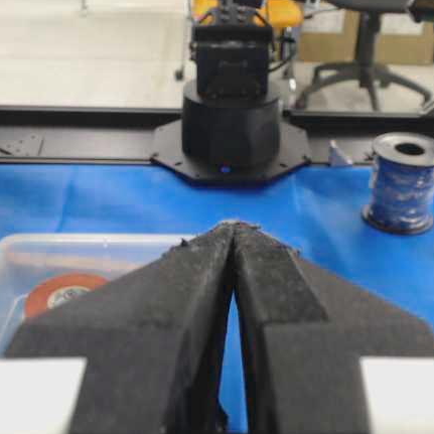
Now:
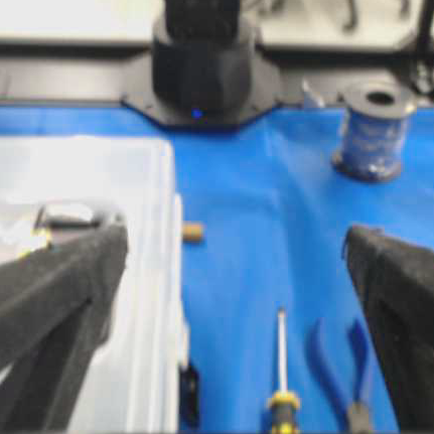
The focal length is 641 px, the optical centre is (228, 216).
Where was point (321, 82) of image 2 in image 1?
[348, 146]
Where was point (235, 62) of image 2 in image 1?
[264, 120]
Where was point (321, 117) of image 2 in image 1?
[350, 174]
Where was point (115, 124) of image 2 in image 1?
[145, 181]
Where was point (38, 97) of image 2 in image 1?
[70, 157]
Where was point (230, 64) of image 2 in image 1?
[259, 122]
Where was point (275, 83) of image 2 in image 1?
[303, 144]
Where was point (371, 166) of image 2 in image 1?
[402, 218]
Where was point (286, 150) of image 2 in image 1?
[315, 204]
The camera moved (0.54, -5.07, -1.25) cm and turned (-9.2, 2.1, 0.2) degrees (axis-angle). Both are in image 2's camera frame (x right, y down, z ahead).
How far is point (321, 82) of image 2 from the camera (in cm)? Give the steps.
Match in image 1: (348, 146)
Lens distortion: small
Corrected for the turn = (348, 146) rotated by (9.2, -2.1, -0.2) degrees = (327, 39)
Disparity in y = 39 - 82 = -43 px
Pixels from centre = 39 - 216 = -177 px
Depth = (focal length · move down - pixels from centre · move ahead) / disparity = (641 · (-5.07) - (-177) · (-1.25)) / (-43) = (-3249.87 - 221.25) / (-43) = -3471.12 / (-43) = 80.7 cm
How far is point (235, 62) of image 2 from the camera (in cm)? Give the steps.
Match in image 1: (264, 120)
Lens distortion: small
Corrected for the turn = (264, 120) rotated by (9.2, -2.1, -0.2) degrees = (241, 11)
Disparity in y = 11 - 62 = -51 px
Pixels from centre = 11 - 216 = -205 px
Depth = (focal length · move down - pixels from centre · move ahead) / disparity = (641 · (-5.07) - (-205) · (-1.25)) / (-51) = (-3249.87 - 256.25) / (-51) = -3506.12 / (-51) = 68.7 cm
